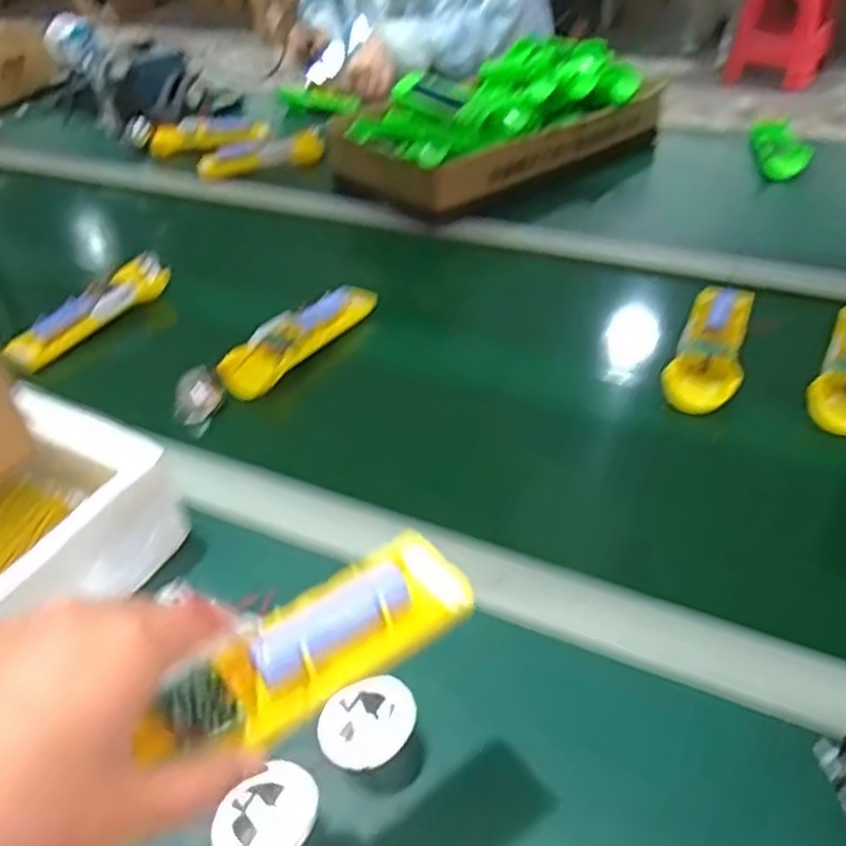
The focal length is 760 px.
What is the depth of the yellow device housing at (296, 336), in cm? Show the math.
Endpoints: (224, 389), (359, 287)
Physical span ≈ 15.4 cm
Span in the image = √((359 − 224)² + (389 − 287)²) = 169 px
Distance = focal length × physical span ÷ span in the image = 760 × 15.4 ÷ 169 = 69.3 cm
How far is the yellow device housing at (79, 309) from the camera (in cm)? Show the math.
Endpoints: (9, 362), (166, 266)
Physical span ≈ 18.4 cm
Span in the image = √((166 − 9)² + (362 − 266)²) = 184 px
Distance = focal length × physical span ÷ span in the image = 760 × 18.4 ÷ 184 = 76.0 cm
